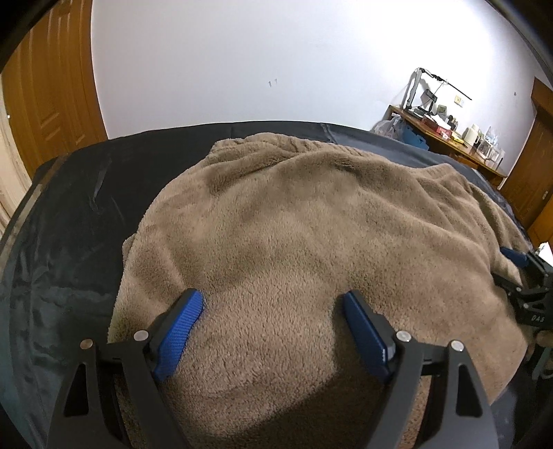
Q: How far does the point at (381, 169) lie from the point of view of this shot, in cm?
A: About 15.4 cm from the camera.
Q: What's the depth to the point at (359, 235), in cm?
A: Somewhere near 12.6 cm.
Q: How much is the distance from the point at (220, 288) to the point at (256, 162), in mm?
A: It comes to 102 mm.
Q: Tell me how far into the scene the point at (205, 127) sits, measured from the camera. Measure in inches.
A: It's 10.8 in away.
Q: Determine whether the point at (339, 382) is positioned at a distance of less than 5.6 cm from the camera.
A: no
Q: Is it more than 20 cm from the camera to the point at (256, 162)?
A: no
